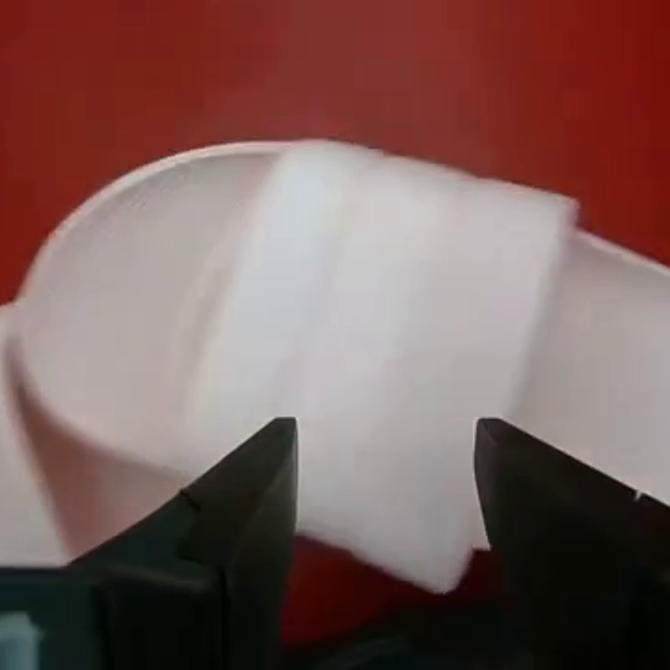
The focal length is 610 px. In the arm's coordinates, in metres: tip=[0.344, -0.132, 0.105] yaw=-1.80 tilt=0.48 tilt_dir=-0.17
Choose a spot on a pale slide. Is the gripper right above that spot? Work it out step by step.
Pale slide: at (343, 375)
Where the gripper would land: (377, 435)
Offset right in the image: about -0.007 m
Offset up in the image: about 0.014 m
Image right, in the arm's axes = (cos(yaw), sin(yaw)) = (cos(-1.80), sin(-1.80)) = (-0.227, -0.974)
Image up, in the arm's axes = (-sin(yaw), cos(yaw)) = (0.974, -0.227)
Move = offset right * image right + offset up * image up = -0.007 * (-0.227, -0.974) + 0.014 * (0.974, -0.227) = (0.015, 0.004) m
New position = tip + move = (0.344, -0.132) + (0.015, 0.004) = (0.359, -0.128) m
Distance to move = sqrt(0.015^2 + 0.004^2) = 0.016 m
Lined up (within 0.02 m)? 0.016 < 0.02, so yes
